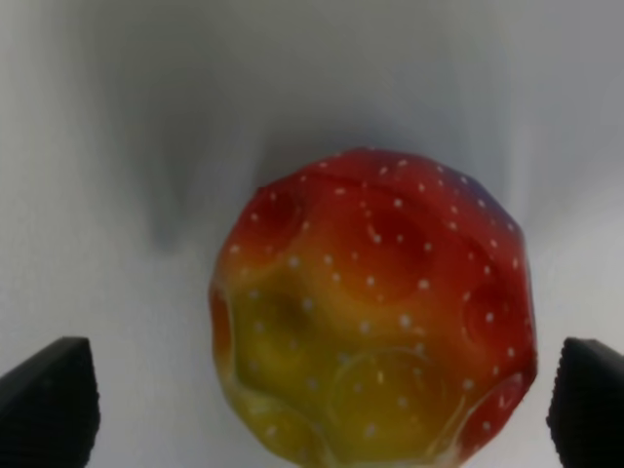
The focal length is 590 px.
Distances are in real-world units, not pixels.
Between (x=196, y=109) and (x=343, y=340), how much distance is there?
0.07 meters

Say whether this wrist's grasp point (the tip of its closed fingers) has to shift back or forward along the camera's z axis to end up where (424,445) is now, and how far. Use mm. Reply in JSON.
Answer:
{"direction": "back", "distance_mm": 20}

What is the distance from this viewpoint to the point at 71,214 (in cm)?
14.8

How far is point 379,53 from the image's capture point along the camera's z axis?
0.14 m

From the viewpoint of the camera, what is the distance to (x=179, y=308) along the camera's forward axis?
0.16 metres

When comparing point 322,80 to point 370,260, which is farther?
point 322,80

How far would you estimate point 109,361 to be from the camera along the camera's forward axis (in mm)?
162

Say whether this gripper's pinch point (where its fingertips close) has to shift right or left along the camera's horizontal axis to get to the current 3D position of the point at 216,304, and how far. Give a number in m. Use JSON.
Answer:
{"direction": "left", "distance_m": 0.022}

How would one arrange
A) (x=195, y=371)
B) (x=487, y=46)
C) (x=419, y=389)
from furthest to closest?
(x=195, y=371)
(x=487, y=46)
(x=419, y=389)

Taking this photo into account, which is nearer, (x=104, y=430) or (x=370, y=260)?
(x=370, y=260)

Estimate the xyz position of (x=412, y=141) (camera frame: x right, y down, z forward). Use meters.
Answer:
(0.024, -0.023, 0.144)

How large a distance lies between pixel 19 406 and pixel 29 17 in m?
0.09

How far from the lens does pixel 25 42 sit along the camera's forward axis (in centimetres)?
13.4

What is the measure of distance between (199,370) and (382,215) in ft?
0.28

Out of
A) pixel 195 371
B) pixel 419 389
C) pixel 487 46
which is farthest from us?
pixel 195 371

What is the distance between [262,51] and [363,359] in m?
0.08

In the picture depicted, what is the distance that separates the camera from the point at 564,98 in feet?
0.47

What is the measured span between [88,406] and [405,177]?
74 millimetres

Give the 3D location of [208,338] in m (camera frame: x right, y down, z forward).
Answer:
(-0.029, 0.028, 0.161)

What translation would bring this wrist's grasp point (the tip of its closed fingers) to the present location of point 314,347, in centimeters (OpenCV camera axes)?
(-0.2, -1.1, -2.3)

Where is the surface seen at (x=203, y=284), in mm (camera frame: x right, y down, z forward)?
(-29, 13, 155)

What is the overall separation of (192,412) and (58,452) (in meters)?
0.07

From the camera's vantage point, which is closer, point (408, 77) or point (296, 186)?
point (296, 186)

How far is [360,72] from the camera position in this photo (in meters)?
0.14

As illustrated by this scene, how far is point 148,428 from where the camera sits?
0.17 m

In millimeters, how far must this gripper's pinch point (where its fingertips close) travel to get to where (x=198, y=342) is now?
53

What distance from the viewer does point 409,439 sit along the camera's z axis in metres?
0.10
